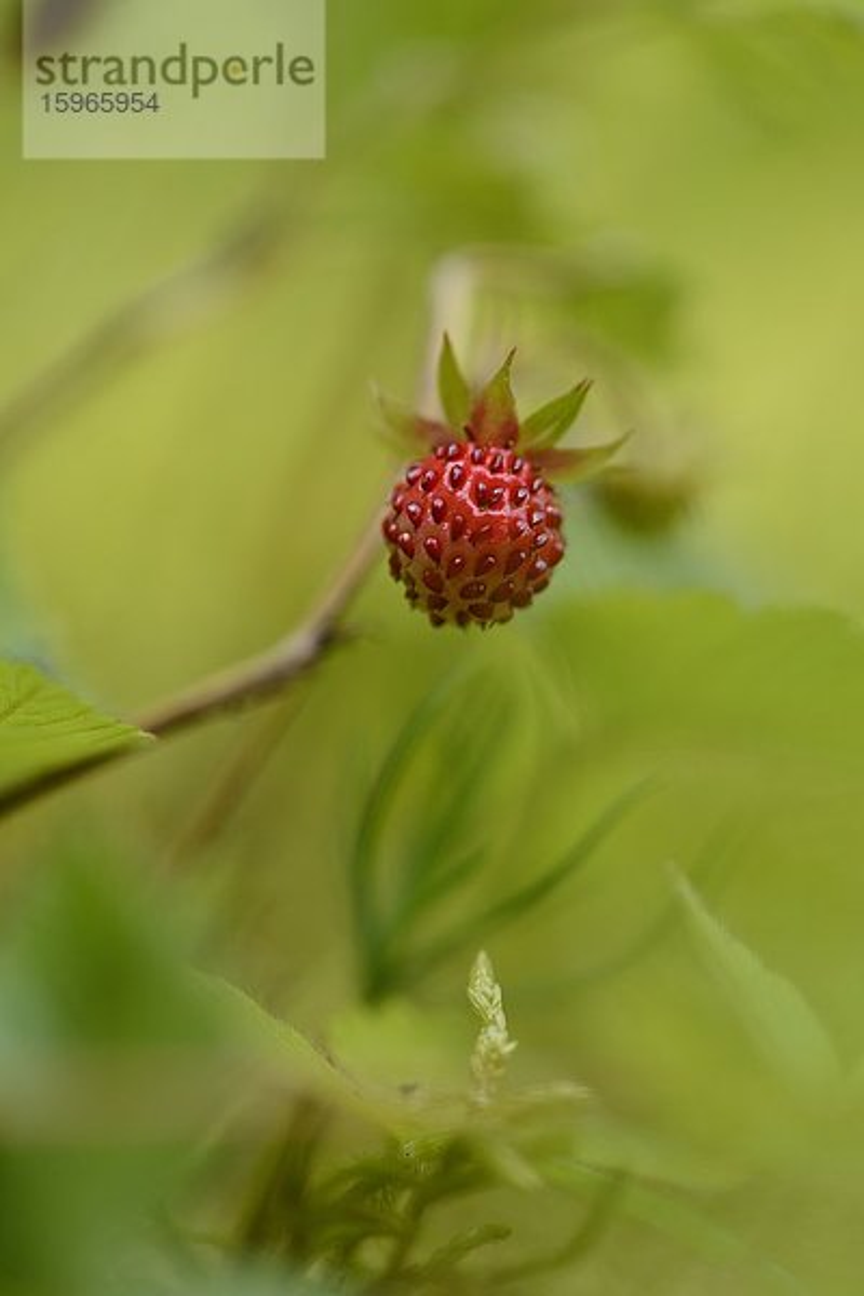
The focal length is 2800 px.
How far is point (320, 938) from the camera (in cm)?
21.7
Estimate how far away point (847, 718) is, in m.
0.174
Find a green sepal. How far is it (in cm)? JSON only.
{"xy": [577, 461], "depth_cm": 16.5}
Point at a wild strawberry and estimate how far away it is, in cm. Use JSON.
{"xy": [482, 500], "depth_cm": 15.7}
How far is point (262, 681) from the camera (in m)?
0.172
